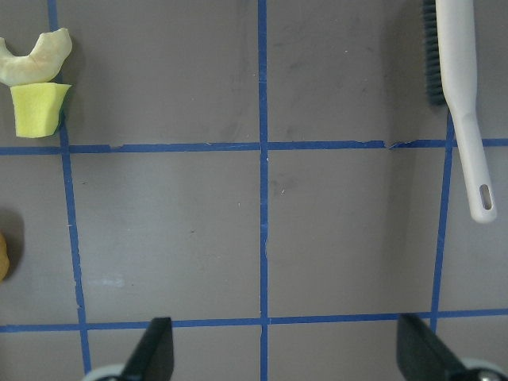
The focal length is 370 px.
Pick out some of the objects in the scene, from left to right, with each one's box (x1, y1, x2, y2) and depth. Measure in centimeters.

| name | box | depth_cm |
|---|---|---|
| cashew-shaped object | [0, 28, 72, 87] | 40.4 |
| yellow-green block | [10, 83, 71, 138] | 40.8 |
| white brush | [424, 0, 497, 223] | 39.8 |

